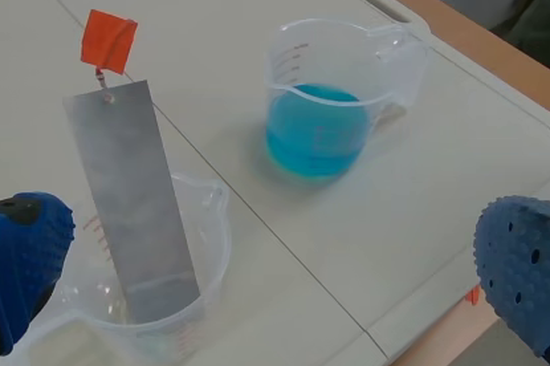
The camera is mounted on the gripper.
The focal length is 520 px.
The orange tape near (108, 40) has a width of 0.021 metres.
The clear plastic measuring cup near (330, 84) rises 0.084 metres from the work surface.
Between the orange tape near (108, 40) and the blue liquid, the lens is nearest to the orange tape.
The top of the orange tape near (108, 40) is 0.173 metres above the work surface.
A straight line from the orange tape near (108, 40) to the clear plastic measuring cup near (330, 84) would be 0.225 metres long.
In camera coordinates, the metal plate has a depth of 0.270 metres.
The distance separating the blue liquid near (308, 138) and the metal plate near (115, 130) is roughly 0.141 metres.
